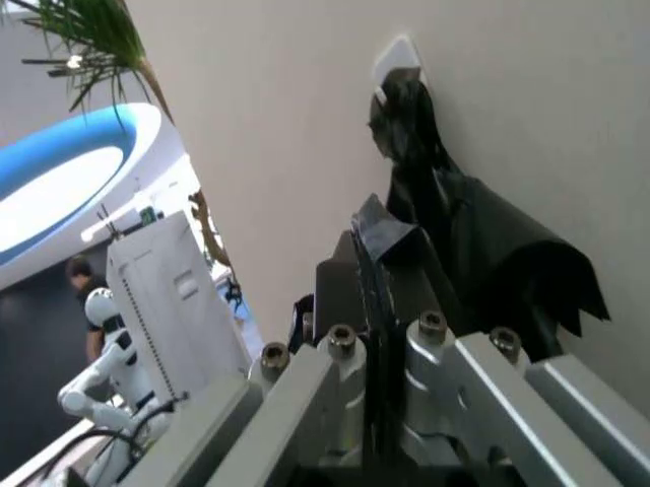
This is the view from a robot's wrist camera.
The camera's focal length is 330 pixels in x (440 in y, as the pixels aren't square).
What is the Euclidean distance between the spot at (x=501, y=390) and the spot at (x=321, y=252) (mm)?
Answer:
Around 439mm, point to point.
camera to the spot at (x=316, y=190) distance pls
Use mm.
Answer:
465mm from the camera.
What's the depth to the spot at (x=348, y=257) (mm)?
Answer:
Its depth is about 130mm.
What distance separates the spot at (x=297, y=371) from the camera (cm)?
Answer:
Roughly 7.8cm.
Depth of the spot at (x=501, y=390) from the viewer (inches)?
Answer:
Roughly 2.6in from the viewpoint.
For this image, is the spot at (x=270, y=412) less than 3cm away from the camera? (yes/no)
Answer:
No
